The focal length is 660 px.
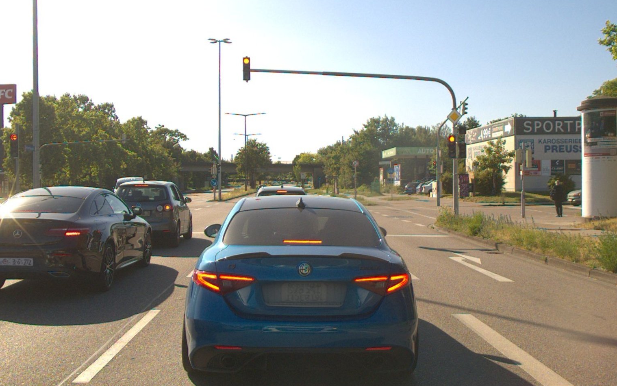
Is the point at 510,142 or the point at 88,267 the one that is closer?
the point at 88,267

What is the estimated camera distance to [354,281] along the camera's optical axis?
15.2ft

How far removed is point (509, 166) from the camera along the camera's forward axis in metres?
53.4

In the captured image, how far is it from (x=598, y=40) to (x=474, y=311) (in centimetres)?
2120

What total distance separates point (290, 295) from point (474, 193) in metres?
53.2

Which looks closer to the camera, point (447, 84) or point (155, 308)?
point (155, 308)

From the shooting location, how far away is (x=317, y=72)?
24.7 meters

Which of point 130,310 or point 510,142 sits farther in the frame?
point 510,142

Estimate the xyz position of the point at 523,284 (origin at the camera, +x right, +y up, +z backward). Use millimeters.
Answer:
(3495, -1415, -10716)

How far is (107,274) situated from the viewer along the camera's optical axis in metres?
9.28

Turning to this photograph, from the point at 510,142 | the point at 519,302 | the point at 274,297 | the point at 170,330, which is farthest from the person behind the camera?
the point at 510,142

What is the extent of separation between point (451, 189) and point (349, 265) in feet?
196

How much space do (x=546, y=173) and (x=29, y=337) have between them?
54456mm

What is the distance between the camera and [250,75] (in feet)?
79.7

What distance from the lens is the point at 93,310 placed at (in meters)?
7.97

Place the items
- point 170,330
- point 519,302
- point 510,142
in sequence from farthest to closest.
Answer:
point 510,142
point 519,302
point 170,330

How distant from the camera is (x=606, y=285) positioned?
420 inches

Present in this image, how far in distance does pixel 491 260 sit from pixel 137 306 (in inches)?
334

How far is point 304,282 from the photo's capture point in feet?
15.1

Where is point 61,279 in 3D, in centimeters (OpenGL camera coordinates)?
(-321, -107, -852)

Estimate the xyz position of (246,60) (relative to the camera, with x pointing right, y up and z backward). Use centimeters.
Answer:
(-230, 467, -2429)

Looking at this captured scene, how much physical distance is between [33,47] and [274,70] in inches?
371

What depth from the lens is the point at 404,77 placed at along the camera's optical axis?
2480 centimetres
